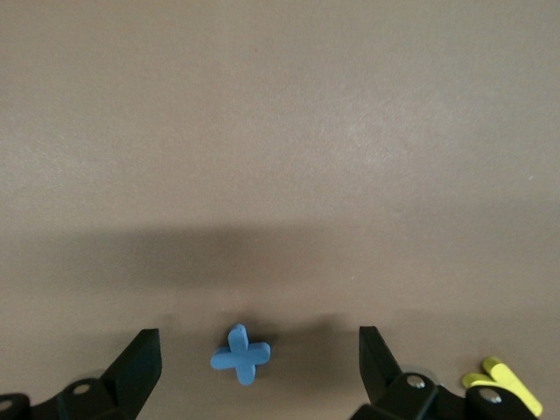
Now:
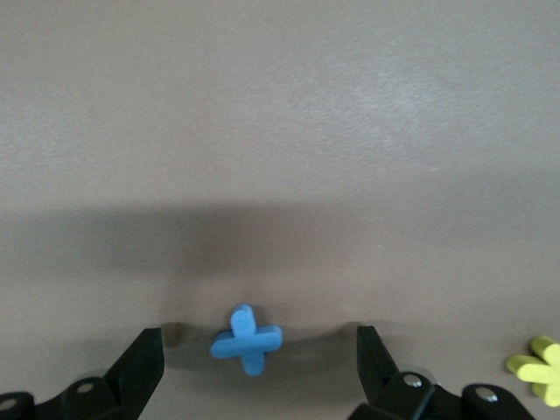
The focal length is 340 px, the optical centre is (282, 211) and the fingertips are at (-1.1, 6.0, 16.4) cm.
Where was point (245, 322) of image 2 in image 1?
[240, 339]
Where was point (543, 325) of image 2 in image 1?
[493, 348]
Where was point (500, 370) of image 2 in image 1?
[457, 385]
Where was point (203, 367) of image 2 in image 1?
[201, 366]
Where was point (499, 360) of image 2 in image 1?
[455, 377]
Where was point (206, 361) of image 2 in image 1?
[204, 362]
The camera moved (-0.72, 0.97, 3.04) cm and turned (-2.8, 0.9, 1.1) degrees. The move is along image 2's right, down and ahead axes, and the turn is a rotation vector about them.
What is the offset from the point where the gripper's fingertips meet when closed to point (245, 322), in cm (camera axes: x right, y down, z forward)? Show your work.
Match in image 1: (240, 339)
Lens distortion: small
With the camera's turn undone = (240, 339) rotated by (2.8, -0.9, -1.1) degrees = (238, 321)
Shift in x = 238 − 245 = -7 px, too small to triangulate
Depth ≈ 14.1 cm
Right of the camera = (x − centre x) × depth ÷ focal length = (245 − 282) × 14.1 ÷ 340 = -1.5 cm
Down from the camera = (y − centre y) × depth ÷ focal length = (322 − 211) × 14.1 ÷ 340 = 4.6 cm
Offset = (right, down, depth) − fingertips = (-1.5, 4.6, 14.1) − (-1.1, 6.0, 16.4) = (-0.4, -1.4, -2.3) cm
Between the fingers? maybe
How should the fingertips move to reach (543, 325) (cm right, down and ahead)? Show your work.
Match in image 1: (493, 348)
Lens distortion: small
With the camera's turn undone = (493, 348) rotated by (2.8, -0.9, -1.1) degrees = (484, 324)
Shift in x = 484 − 543 = -59 px
Pixels from centre = 484 − 282 = 202 px
Depth = (focal length × move right − pixels from centre × move ahead) ÷ shift = (340 × (-0.72) − 202 × 3.04) ÷ (-59) = (-244.8 − 614.08) ÷ (-59) = -858.88 ÷ (-59) = 14.6 cm
Right of the camera ≈ 11.4 cm
Down from the camera ≈ 5.0 cm
Offset = (right, down, depth) − fingertips = (11.4, 5.0, 14.6) − (-1.1, 6.0, 16.4) = (12.5, -1.0, -1.8) cm
Between the fingers? no
